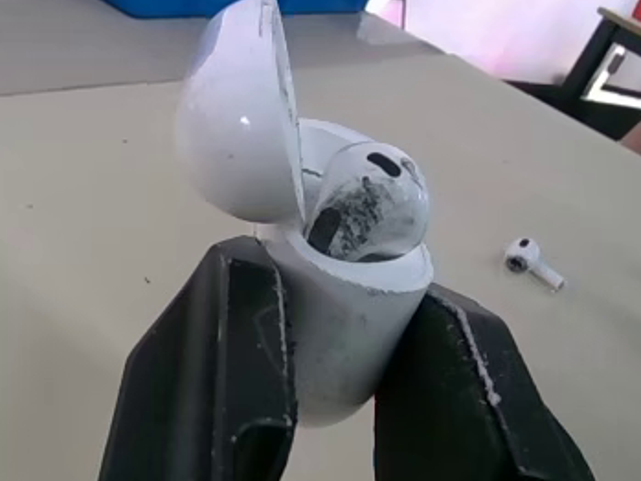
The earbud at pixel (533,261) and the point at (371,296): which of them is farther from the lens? earbud at pixel (533,261)
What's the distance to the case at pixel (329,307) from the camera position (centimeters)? 8
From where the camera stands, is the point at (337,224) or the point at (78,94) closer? point at (337,224)
